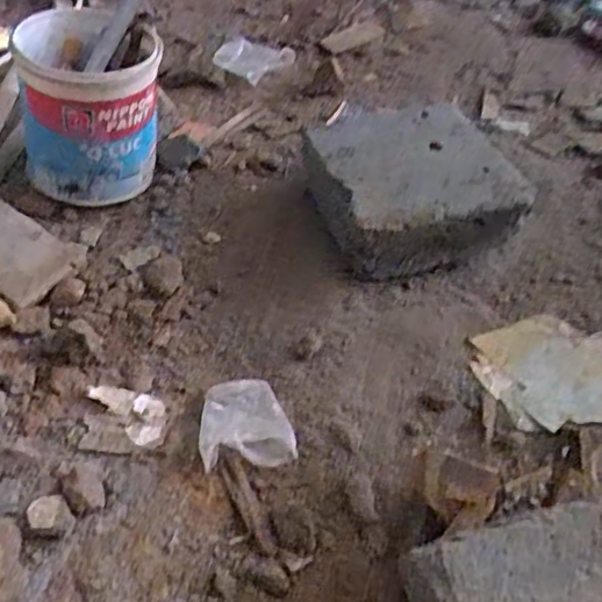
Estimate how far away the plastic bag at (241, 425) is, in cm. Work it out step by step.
Opposite edges: (197, 443), (297, 443)
Actual span ≈ 9.5 cm
Span in pixels = 297 - 197 = 100 px
Focal length ≈ 680 px
Distance from the camera = focal length · actual span / span in pixels = 680 · 9.5 / 100 = 64.6 cm
